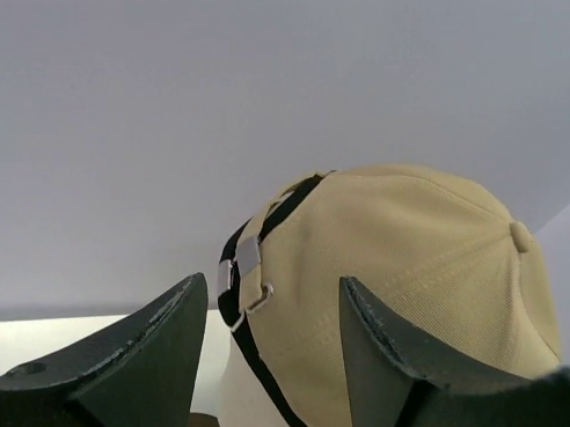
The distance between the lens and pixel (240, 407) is 33.0 centimetres.
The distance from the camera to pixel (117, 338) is 9.0 centimetres.
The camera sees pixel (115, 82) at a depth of 38.9 centimetres.
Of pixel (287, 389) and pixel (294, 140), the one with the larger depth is pixel (294, 140).
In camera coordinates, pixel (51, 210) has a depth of 46.8 centimetres.
